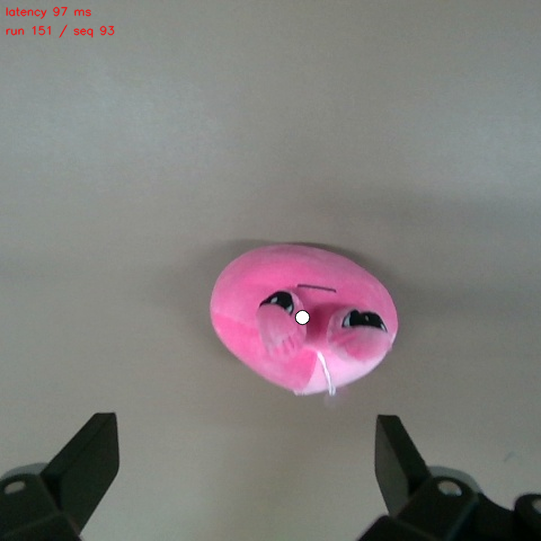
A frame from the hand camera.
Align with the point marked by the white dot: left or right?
right
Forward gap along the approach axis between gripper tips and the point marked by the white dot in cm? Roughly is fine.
approximately 20 cm
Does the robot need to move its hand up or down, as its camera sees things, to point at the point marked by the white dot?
up
